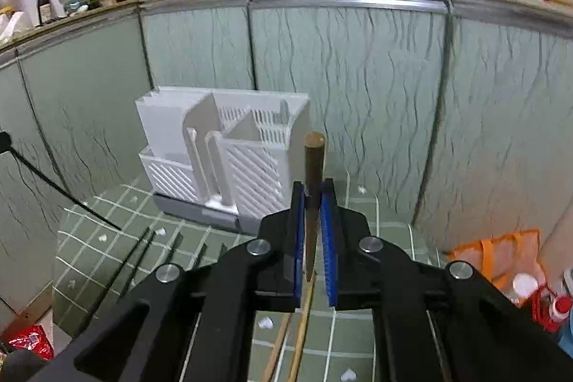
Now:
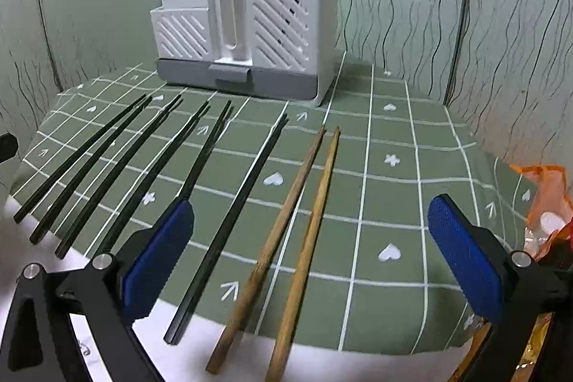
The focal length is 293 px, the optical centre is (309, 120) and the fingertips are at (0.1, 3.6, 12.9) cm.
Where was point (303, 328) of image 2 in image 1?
out of view
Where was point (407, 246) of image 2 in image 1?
[361, 370]
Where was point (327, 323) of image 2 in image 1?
out of view
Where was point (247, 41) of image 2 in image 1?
[231, 195]
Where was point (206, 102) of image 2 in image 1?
[203, 241]
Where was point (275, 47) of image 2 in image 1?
[256, 205]
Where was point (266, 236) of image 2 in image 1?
[265, 367]
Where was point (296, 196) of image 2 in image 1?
[283, 337]
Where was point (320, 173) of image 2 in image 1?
[300, 317]
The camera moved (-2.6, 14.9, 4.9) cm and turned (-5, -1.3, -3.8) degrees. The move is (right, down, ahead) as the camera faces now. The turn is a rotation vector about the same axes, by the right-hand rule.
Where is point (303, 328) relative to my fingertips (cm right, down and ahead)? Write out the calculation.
Same point in image 1: out of view, so can't triangulate
Estimated depth ≈ 13.6 cm
Right of the camera ≈ -0.3 cm
Down from the camera ≈ 11.9 cm
From the fingertips = (right, down, depth) − fingertips = (-0.3, 11.9, 13.6) − (0.1, 3.6, 12.9) = (-0.4, 8.3, 0.7) cm
If I closed now, would that point be between the fingertips? no
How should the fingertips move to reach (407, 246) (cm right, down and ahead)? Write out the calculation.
Same point in image 1: (361, 370)
Lens distortion: too large to triangulate
Estimated depth ≈ 18.4 cm
Right of the camera ≈ 6.9 cm
Down from the camera ≈ 8.8 cm
From the fingertips = (right, down, depth) − fingertips = (6.9, 8.8, 18.4) − (0.1, 3.6, 12.9) = (6.8, 5.2, 5.5) cm
If I closed now, would that point be between the fingertips? no
